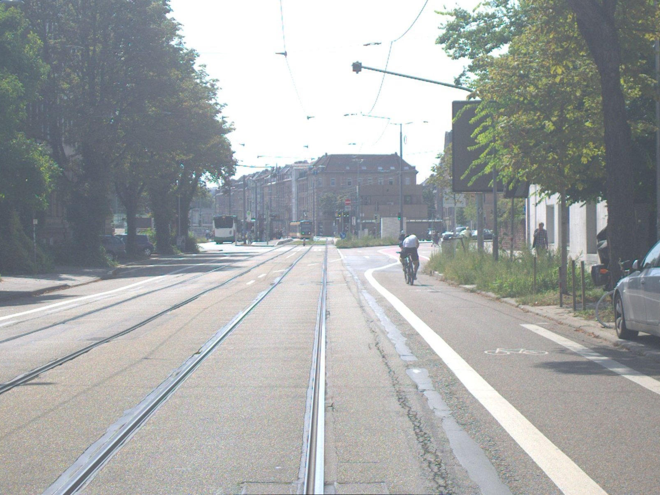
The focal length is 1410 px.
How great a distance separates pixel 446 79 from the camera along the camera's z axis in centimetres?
4135

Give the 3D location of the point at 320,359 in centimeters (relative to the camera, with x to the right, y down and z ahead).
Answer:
(-11, 132, 1670)

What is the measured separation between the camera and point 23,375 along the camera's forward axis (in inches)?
585

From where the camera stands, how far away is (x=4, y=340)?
20.2 m

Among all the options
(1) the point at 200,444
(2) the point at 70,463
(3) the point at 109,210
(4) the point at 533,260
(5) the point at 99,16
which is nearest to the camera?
(2) the point at 70,463

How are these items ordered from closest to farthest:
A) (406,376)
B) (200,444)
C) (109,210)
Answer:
1. (200,444)
2. (406,376)
3. (109,210)

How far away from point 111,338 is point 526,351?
6.27 m

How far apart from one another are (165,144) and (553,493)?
2430 inches

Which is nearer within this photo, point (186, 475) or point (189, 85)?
point (186, 475)

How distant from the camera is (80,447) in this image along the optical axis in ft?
32.8

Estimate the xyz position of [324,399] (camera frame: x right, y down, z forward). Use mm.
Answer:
(-48, 1380, 12916)

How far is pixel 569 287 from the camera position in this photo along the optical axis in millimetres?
31867

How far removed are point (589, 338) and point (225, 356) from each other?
5605 millimetres

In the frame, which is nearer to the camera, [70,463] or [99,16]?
[70,463]

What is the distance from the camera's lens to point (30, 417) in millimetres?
11527

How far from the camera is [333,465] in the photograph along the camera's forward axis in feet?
30.2

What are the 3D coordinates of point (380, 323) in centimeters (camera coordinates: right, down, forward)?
(81, 122, 2282)

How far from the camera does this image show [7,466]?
30.2 feet

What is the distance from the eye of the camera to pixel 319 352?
697 inches

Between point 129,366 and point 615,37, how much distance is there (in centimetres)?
975

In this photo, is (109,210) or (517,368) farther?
(109,210)

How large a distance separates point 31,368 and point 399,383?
173 inches

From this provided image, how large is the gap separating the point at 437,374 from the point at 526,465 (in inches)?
217
